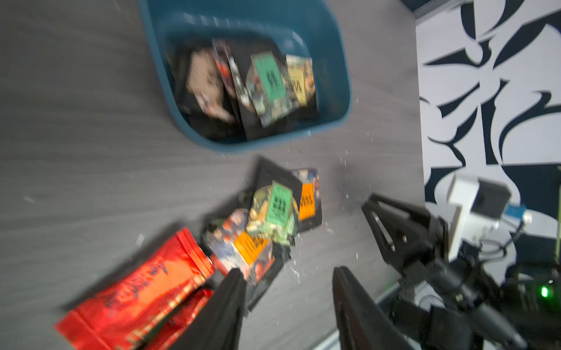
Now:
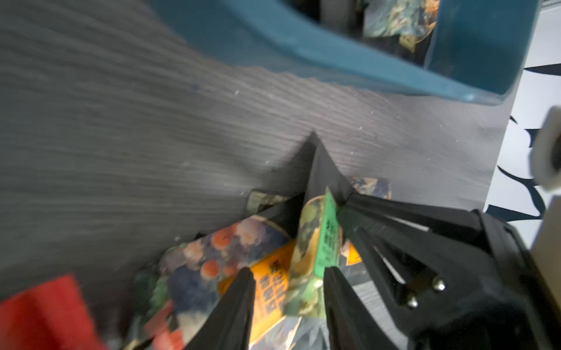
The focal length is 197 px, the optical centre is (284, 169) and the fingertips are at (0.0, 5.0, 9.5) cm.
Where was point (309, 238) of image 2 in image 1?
[261, 206]
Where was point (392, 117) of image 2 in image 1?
[308, 136]
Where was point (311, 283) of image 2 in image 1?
[267, 224]
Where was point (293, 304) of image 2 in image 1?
[253, 233]
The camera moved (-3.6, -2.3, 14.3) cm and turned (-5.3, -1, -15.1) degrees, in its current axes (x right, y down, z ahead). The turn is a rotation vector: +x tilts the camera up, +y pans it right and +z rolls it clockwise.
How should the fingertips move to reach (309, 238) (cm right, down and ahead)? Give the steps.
In image 1: (261, 206)
Lens distortion: small
Corrected for the turn = (261, 206) rotated by (5.3, 1, 15.1) degrees = (258, 181)
Shift in y = 181 - 238 = -57 px
Pixels from centre = 181 - 169 = 12 px
Depth = (focal length · move down - pixels from centre · move ahead) / shift = (197 · (-2.3) - 12 · 14.3) / (-57) = (-453.1 - 171.6) / (-57) = -624.7 / (-57) = 11.0 cm
Right of the camera ≈ 1.4 cm
Down from the camera ≈ 3.6 cm
Offset = (right, down, depth) - fingertips = (1.4, 3.6, 11.0) - (0.0, 5.0, 9.5) = (1.4, -1.4, 1.5) cm
Between the fingers? no
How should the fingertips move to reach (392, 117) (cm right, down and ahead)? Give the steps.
In image 1: (308, 136)
Lens distortion: small
Corrected for the turn = (308, 136) rotated by (5.3, 1, 15.1) degrees = (322, 125)
Shift in x = 322 - 392 = -70 px
Pixels from centre = 322 - 284 = 38 px
Depth = (focal length · move right - pixels from centre · move ahead) / shift = (197 · (-3.6) - 38 · 14.3) / (-70) = (-709.2 - 543.4) / (-70) = -1252.6 / (-70) = 17.9 cm
Right of the camera ≈ 9.9 cm
Down from the camera ≈ -4.5 cm
Offset = (right, down, depth) - fingertips = (9.9, -4.5, 17.9) - (0.0, 5.0, 9.5) = (9.9, -9.5, 8.4) cm
Between the fingers? no
